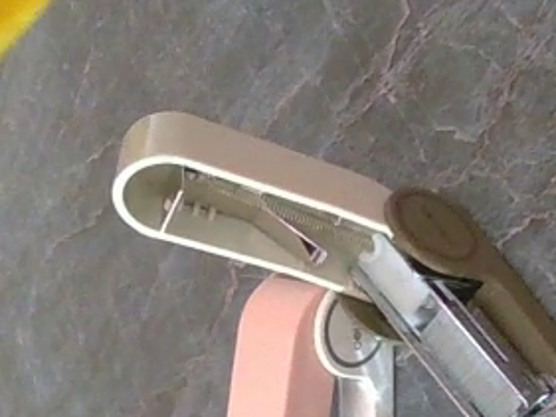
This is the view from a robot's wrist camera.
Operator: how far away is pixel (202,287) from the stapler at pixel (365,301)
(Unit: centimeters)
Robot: 10.3
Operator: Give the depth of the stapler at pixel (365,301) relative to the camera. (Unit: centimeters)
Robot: 17.9
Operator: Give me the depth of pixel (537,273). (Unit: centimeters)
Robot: 16.4
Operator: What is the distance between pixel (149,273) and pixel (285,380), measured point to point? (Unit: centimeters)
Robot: 12.8
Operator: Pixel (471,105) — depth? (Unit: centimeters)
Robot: 17.6
